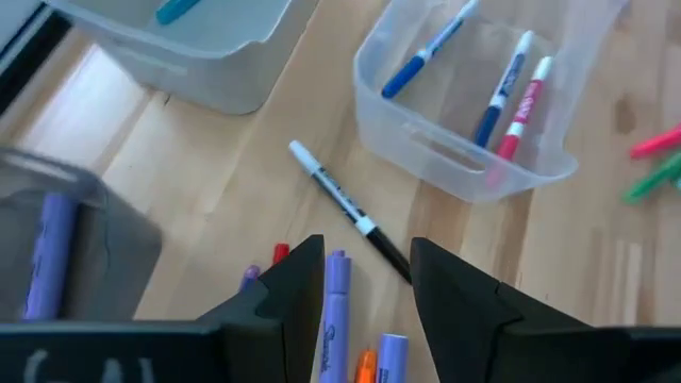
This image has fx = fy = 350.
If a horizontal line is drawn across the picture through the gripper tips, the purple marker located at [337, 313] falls below it.
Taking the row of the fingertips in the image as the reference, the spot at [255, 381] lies below it.
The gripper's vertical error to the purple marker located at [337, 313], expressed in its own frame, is 91 mm down.
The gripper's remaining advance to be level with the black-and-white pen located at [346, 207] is 132 mm.
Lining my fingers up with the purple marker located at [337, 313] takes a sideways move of 14 mm left.
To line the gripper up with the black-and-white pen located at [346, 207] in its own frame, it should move 8 mm left and 37 mm down.
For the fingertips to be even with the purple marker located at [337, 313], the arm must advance 86 mm.
